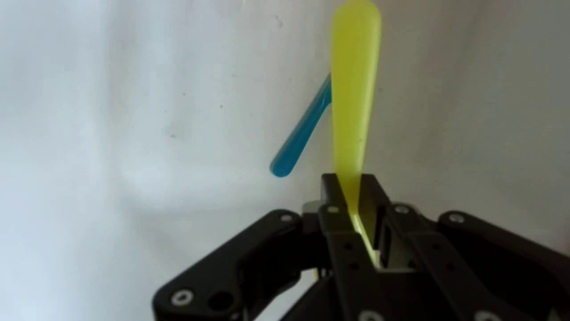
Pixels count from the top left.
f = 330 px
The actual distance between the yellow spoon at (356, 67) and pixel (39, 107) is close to 245 mm.
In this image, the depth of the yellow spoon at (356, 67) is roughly 148 mm.
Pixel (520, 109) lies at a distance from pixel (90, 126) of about 430 mm.
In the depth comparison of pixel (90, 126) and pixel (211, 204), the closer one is pixel (90, 126).
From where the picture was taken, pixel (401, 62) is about 336 mm away.
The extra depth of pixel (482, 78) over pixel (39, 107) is 101 mm.
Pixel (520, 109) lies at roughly 359 mm from the camera.
